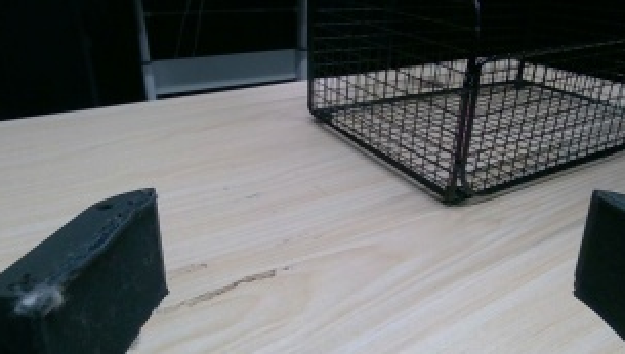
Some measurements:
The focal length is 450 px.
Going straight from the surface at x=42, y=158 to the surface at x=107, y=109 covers 4.9 inches.
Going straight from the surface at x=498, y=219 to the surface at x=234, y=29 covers 83.2 inches.
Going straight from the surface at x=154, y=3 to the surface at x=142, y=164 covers 74.2 inches.
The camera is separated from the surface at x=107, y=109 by 18.5 inches.
